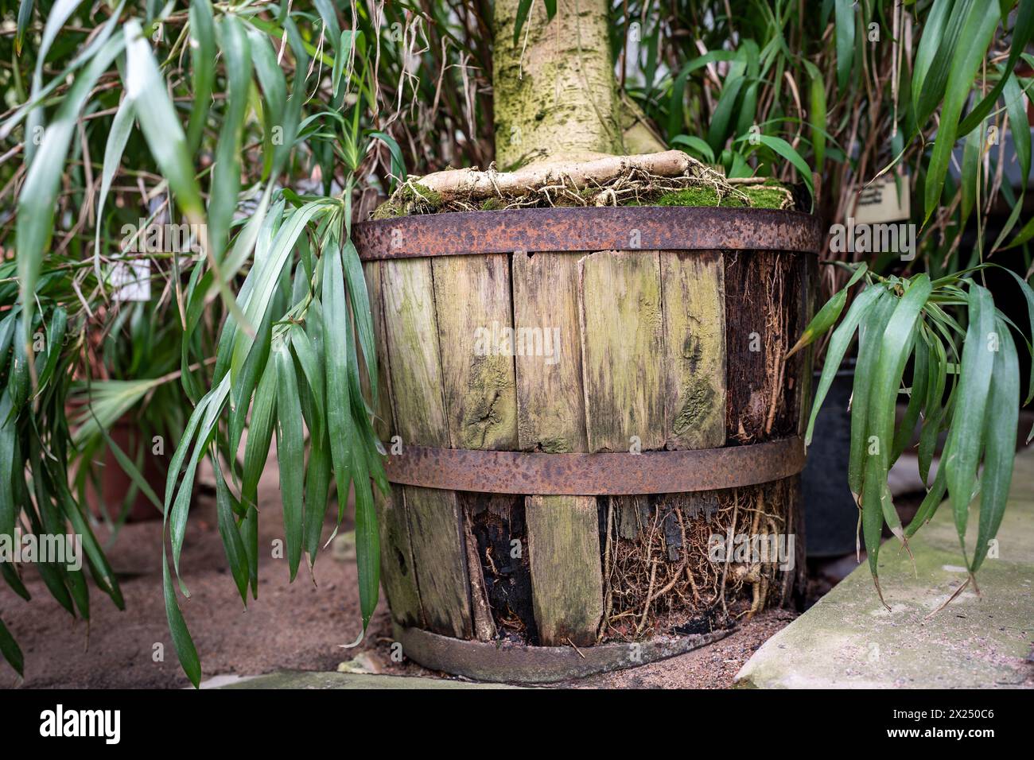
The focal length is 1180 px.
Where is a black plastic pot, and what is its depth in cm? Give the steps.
Position in the image: (830, 475)
Endpoints: (826, 556), (838, 372)
Size in pixels = √((838 − 826)² + (556 − 372)²) = 184 px
Actual size ≈ 30.1 cm
Depth = focal length × actual size / size in pixels = 1180 × 30.1 / 184 = 193.0 cm
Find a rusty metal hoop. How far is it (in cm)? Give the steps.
Position in the image: (588, 230)
Endpoints: (352, 234), (820, 226)
Size in pixels = √((820 − 352)² + (234 − 226)²) = 468 px
Actual size ≈ 55.3 cm
Depth = focal length × actual size / size in pixels = 1180 × 55.3 / 468 = 139.4 cm
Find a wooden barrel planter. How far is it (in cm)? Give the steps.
Position in the image: (585, 430)
Endpoints: (490, 678), (668, 211)
Size in pixels = √((668 − 490)² + (678 − 211)²) = 500 px
Actual size ≈ 60.9 cm
Depth = focal length × actual size / size in pixels = 1180 × 60.9 / 500 = 143.7 cm
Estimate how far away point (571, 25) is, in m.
1.60
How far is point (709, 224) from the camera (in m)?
1.40
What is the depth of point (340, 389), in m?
1.31
